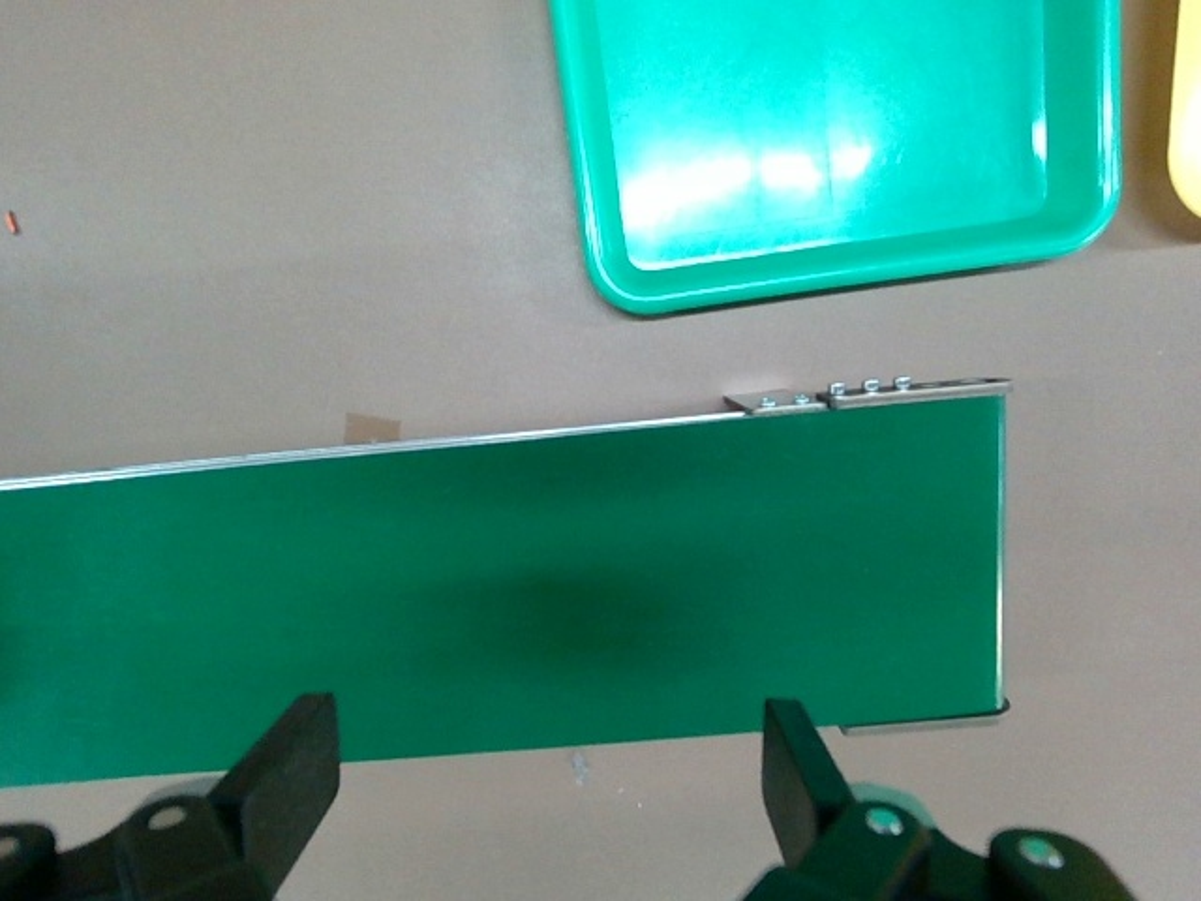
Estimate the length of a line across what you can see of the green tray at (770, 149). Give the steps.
Actual span: about 25.3 cm
Edge pixels: (573, 156), (1119, 156)
Apparent span = 1119 - 573 = 546 px
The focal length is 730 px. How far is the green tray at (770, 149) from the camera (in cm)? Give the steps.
Distance = focal length * actual span / apparent span = 730 * 25.3 / 546 = 33.8 cm
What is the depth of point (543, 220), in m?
0.37
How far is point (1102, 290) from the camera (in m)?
0.37
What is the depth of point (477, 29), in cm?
35.1
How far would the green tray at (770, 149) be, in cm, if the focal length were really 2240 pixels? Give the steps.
Distance = focal length * actual span / apparent span = 2240 * 25.3 / 546 = 103.8 cm
